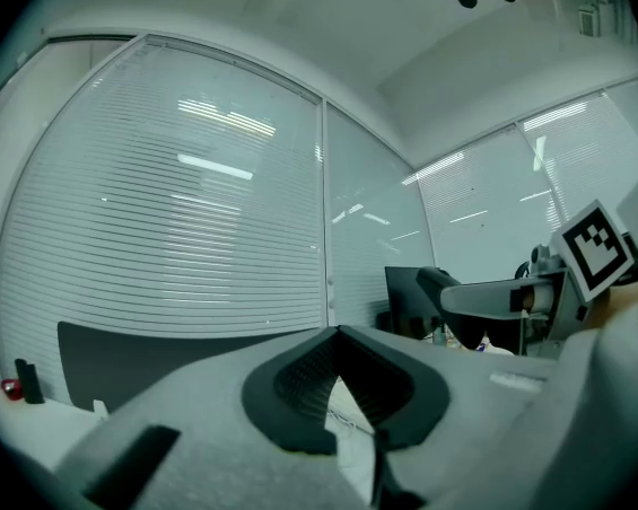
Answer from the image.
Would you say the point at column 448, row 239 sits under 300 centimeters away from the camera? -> yep
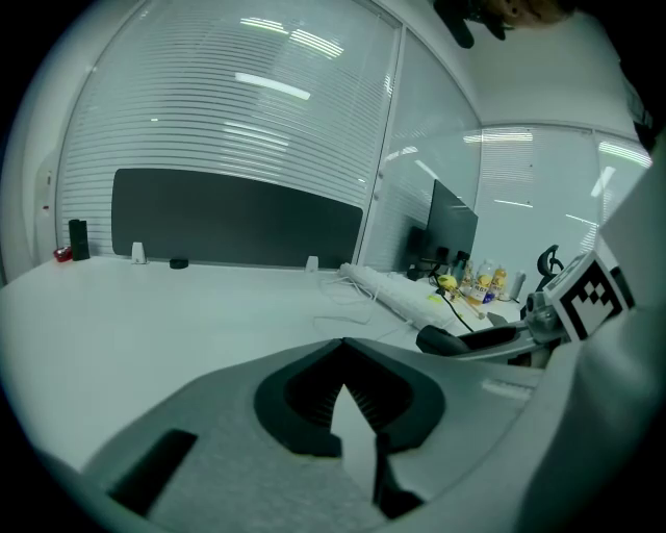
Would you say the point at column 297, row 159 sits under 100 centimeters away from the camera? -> yep
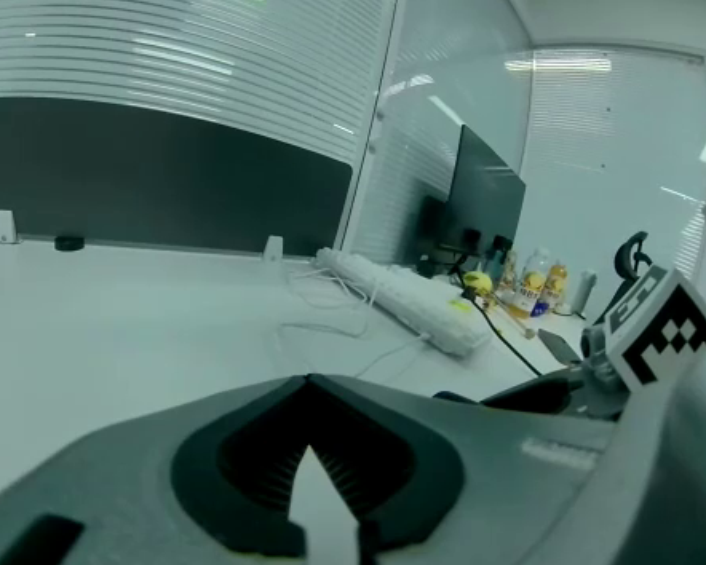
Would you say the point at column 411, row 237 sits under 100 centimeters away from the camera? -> yep
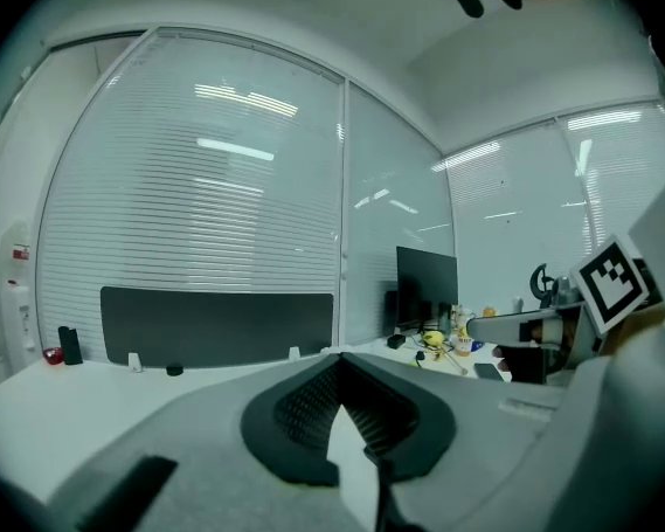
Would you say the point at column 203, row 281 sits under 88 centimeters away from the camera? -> yep
